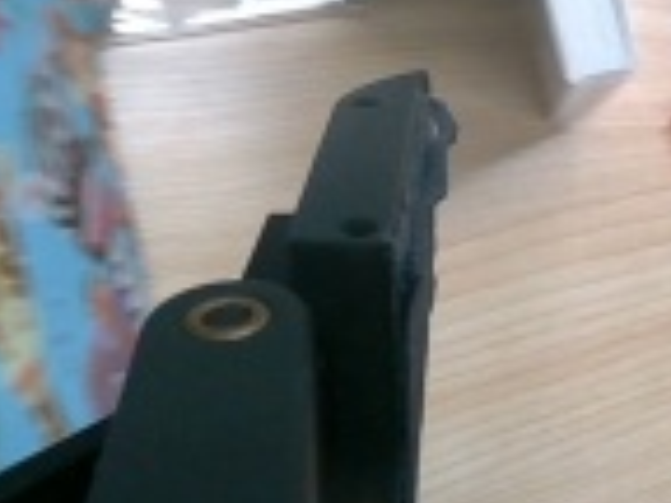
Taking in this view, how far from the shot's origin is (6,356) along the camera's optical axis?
192 millimetres

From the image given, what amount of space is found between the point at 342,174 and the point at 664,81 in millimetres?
304

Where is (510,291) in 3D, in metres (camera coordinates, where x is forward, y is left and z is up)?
(0.337, -0.059, -0.013)

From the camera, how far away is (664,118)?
0.361 m

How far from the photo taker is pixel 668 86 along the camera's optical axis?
362mm

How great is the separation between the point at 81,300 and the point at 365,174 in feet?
0.539

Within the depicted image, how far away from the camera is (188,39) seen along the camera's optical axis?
0.311m

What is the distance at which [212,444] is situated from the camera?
0.210 ft

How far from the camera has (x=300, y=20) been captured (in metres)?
0.321

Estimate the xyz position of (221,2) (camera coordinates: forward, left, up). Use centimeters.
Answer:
(31.4, 3.5, 7.7)

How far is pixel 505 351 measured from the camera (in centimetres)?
33.5

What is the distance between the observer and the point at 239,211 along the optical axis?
1.023ft

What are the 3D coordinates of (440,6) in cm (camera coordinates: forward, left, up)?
(33.6, -3.6, 8.3)

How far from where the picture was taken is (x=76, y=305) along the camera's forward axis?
0.774 feet

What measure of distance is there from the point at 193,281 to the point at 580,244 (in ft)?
0.432
